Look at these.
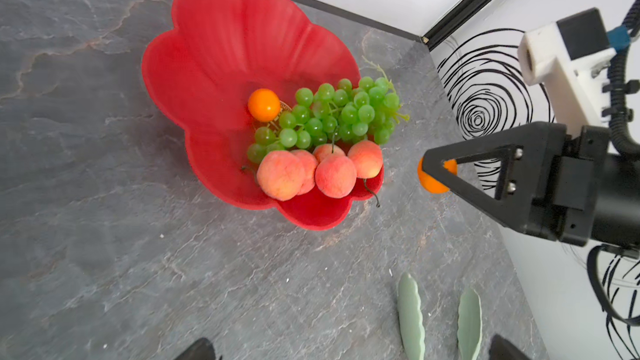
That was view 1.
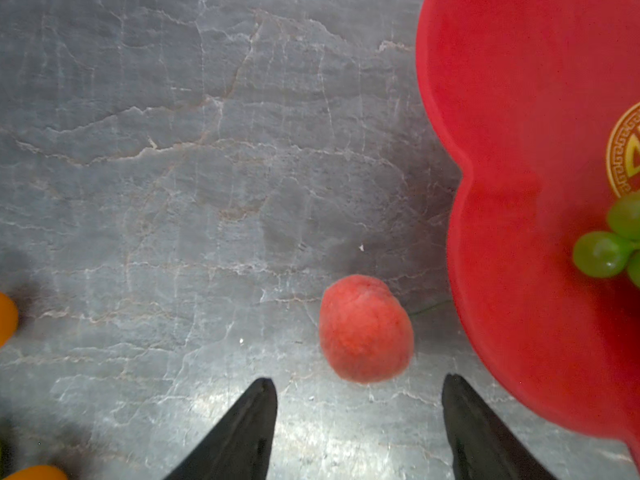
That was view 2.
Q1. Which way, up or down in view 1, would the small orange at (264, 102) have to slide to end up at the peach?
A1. Down.

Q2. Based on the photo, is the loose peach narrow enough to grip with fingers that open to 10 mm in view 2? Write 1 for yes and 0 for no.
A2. 0

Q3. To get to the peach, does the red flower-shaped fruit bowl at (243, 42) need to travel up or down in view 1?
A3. Down.

